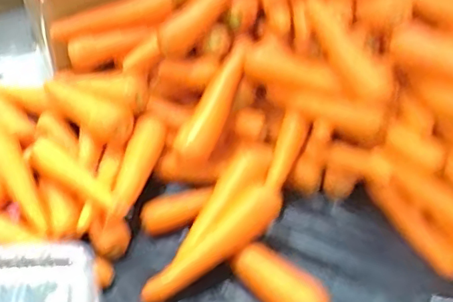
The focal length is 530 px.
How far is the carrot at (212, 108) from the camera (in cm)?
75.0
